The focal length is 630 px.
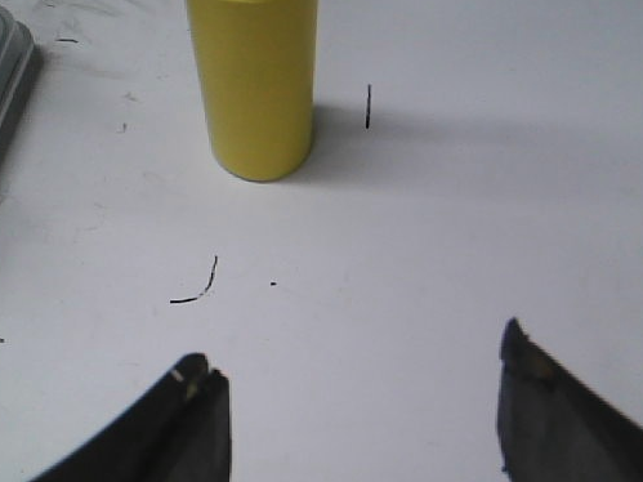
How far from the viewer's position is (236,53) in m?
0.296

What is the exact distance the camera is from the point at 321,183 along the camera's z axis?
15.67 inches

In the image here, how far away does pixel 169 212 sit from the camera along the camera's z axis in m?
0.382

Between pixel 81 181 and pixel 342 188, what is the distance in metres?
0.157

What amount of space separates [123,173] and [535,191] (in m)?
0.259

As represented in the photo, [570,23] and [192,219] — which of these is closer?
[192,219]

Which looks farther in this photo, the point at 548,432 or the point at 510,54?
the point at 510,54

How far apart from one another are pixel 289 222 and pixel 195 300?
0.072 m

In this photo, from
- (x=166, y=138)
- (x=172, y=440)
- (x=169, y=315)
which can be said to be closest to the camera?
(x=172, y=440)

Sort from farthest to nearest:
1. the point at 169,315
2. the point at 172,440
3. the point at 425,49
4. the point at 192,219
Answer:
1. the point at 425,49
2. the point at 192,219
3. the point at 169,315
4. the point at 172,440

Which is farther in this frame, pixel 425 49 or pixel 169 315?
pixel 425 49

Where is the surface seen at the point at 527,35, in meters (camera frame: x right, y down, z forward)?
(0.155, -0.155, 0.469)

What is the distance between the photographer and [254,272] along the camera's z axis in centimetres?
36.6

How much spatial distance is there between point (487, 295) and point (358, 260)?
78 mm

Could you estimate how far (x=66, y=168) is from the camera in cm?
39.2

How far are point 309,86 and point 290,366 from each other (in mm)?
153

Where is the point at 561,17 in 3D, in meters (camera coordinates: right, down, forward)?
(0.185, -0.172, 0.480)

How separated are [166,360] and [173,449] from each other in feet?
0.857

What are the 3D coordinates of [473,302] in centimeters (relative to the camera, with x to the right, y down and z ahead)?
(8.8, 3.5, 36.4)

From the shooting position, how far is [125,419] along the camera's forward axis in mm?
90

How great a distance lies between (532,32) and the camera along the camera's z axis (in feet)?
1.543

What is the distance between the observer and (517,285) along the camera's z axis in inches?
14.58

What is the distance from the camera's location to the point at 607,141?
42.5 centimetres
